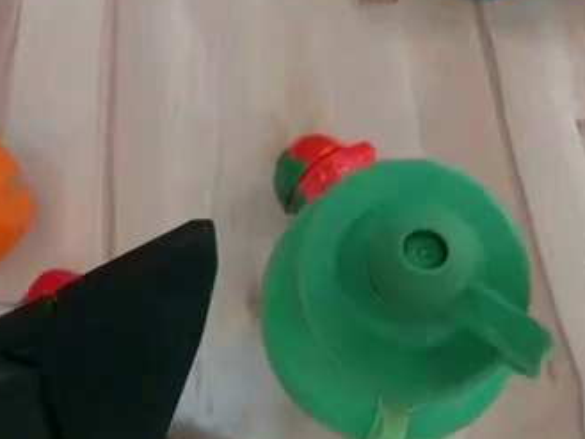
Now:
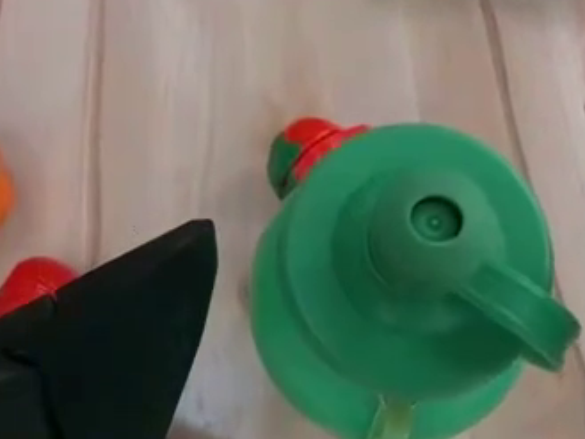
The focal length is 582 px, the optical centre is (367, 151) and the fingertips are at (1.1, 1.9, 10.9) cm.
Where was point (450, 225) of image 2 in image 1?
[437, 254]
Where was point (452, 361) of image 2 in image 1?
[443, 370]
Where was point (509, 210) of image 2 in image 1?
[489, 239]
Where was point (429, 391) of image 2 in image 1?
[423, 397]
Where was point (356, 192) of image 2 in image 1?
[359, 219]
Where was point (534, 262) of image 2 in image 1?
[513, 284]
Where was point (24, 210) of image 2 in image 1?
[42, 224]
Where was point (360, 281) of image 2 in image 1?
[363, 302]
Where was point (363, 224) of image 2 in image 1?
[362, 254]
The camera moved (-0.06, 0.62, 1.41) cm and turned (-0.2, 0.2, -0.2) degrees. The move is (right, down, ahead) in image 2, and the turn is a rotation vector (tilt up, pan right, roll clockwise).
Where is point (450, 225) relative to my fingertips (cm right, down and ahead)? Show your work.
In image 1: (437, 254)
Lens distortion: small
Corrected for the turn = (437, 254) rotated by (0.2, -0.2, 0.2) degrees = (435, 252)
Parallax in y = 252 - 225 = 27 px
Pixels from centre = 252 - 151 = 101 px
Depth = (focal length * move down - pixels from centre * move ahead) / parallax = (582 * 0.62 - 101 * 1.41) / 27 = (360.84 - 142.41) / 27 = 218.43 / 27 = 8.1 cm
Right of the camera = (x - centre x) * depth / focal length = (450 - 367) * 8.1 / 582 = 1.2 cm
Down from the camera = (y - centre y) * depth / focal length = (225 - 151) * 8.1 / 582 = 1.0 cm
From the fingertips = (right, down, depth) - fingertips = (1.2, 1.0, 8.1) - (1.1, 1.9, 10.9) = (0.1, -0.9, -2.8) cm
Between the fingers? maybe
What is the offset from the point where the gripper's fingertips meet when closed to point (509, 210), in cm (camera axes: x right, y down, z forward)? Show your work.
In image 1: (489, 239)
Lens distortion: small
Corrected for the turn = (489, 239) rotated by (0.2, -0.2, 0.2) degrees = (487, 237)
Parallax in y = 237 - 210 = 27 px
Pixels from centre = 237 - 151 = 86 px
Depth = (focal length * move down - pixels from centre * move ahead) / parallax = (582 * 0.62 - 86 * 1.41) / 27 = (360.84 - 121.26) / 27 = 239.58 / 27 = 8.9 cm
Right of the camera = (x - centre x) * depth / focal length = (509 - 367) * 8.9 / 582 = 2.2 cm
Down from the camera = (y - centre y) * depth / focal length = (210 - 151) * 8.9 / 582 = 0.9 cm
From the fingertips = (right, down, depth) - fingertips = (2.2, 0.9, 8.9) - (1.1, 1.9, 10.9) = (1.1, -1.0, -2.0) cm
Between the fingers? maybe
